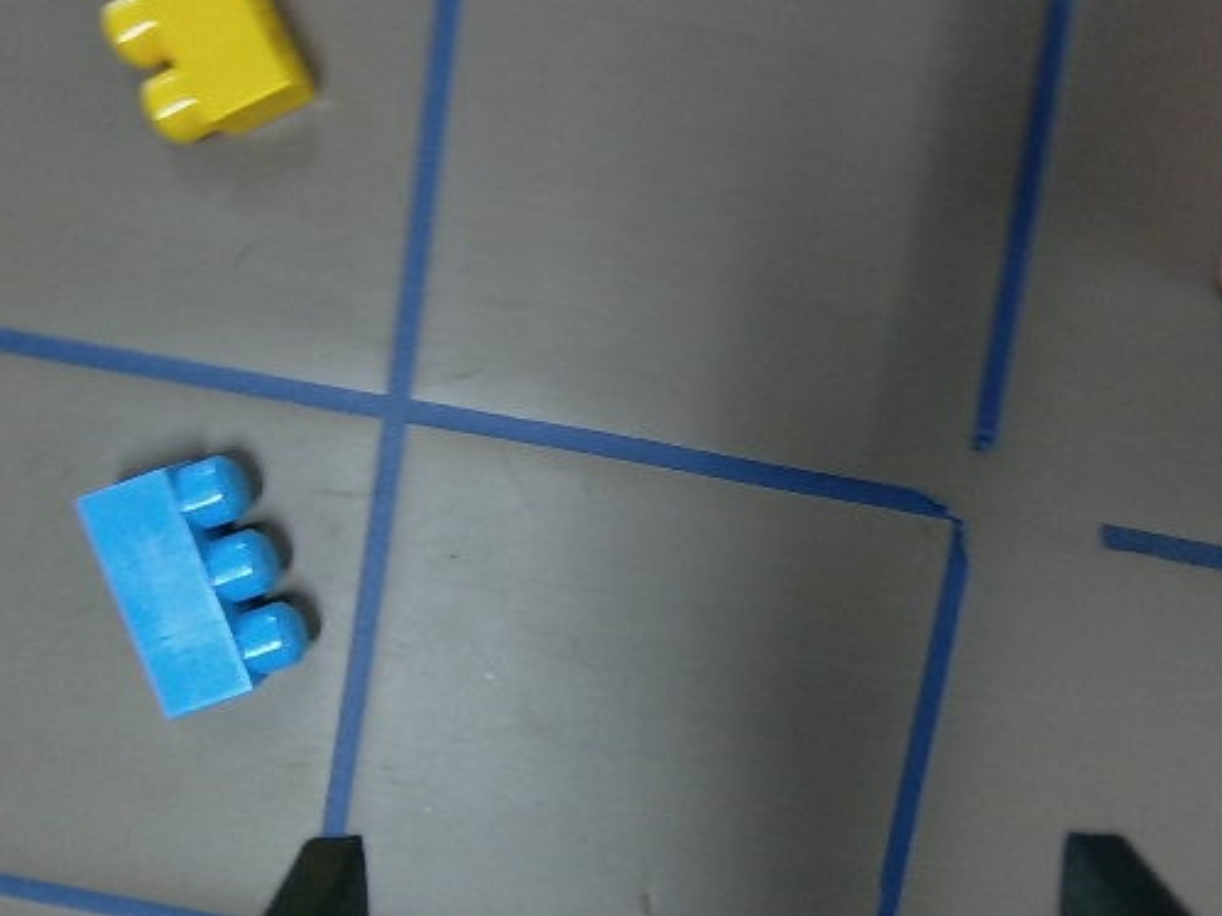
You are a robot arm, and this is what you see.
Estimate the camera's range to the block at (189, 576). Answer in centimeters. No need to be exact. 45cm or so.
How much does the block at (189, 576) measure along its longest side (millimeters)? 95mm, roughly.
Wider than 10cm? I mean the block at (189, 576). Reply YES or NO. NO
